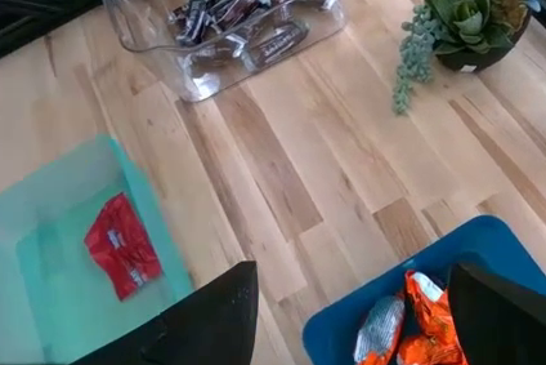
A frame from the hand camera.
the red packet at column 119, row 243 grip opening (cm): 5.9
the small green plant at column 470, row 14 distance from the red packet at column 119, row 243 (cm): 41.0
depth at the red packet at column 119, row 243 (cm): 44.3
